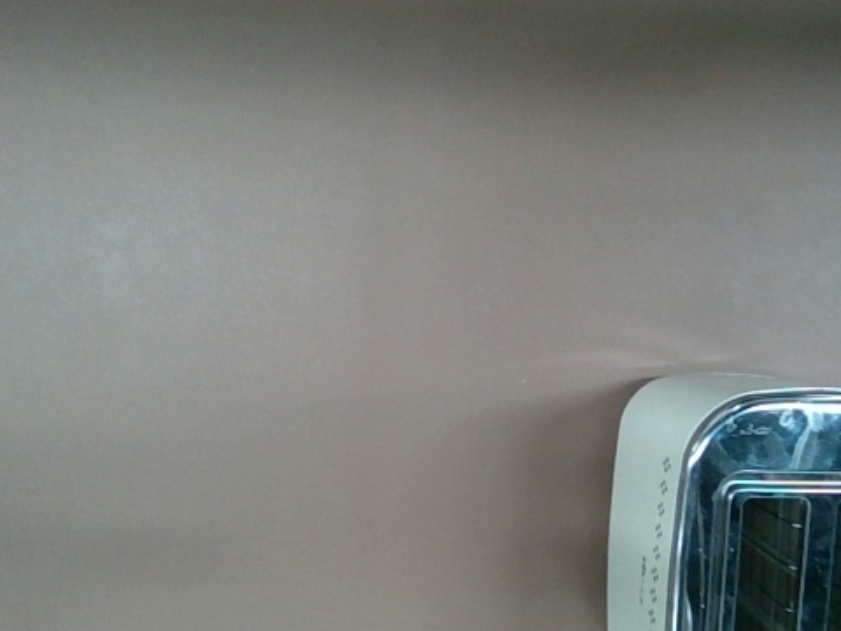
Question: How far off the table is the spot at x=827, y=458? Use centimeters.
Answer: 18.1 cm.

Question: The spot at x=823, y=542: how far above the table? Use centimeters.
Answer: 18.0 cm.

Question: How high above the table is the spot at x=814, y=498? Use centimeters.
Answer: 18.0 cm.

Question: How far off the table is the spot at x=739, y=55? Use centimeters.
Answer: 0.0 cm.

